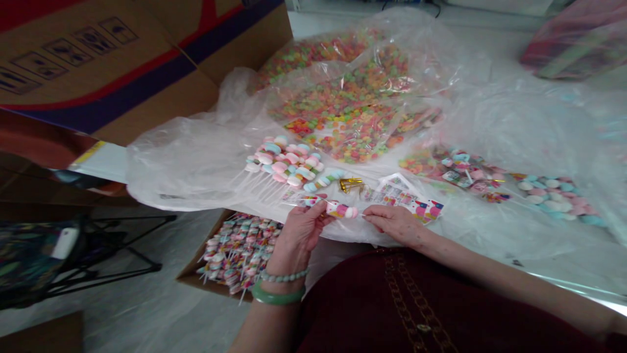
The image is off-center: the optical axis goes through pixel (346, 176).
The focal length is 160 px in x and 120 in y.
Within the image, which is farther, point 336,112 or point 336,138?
point 336,112

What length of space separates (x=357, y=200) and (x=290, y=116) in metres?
0.343

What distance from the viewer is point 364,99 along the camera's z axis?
0.452 metres

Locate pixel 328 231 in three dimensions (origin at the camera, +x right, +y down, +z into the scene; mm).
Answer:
(-36, 147, 315)

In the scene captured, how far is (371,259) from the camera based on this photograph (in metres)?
0.305

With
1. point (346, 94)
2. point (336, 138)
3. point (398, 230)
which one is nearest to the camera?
point (398, 230)

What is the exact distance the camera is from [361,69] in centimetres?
40.8

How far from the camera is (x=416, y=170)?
0.365 m

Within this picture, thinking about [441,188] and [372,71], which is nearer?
[441,188]

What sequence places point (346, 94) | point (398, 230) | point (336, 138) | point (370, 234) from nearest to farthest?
1. point (398, 230)
2. point (370, 234)
3. point (336, 138)
4. point (346, 94)

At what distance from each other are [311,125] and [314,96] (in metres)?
0.110

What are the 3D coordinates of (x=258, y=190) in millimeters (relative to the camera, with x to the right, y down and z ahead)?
(-200, 43, 359)

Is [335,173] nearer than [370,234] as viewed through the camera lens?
No

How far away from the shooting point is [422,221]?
318 mm

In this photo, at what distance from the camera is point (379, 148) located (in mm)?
390

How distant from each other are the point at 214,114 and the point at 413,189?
0.498 meters

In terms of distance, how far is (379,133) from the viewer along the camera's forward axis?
40.9 centimetres

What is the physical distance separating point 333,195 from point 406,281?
0.228 meters

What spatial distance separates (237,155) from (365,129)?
0.315m

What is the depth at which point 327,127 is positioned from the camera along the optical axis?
0.442 metres

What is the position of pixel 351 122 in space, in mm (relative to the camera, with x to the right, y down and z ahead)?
(14, -202, 442)

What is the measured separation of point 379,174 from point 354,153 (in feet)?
0.297

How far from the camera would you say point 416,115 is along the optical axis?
40.0 centimetres
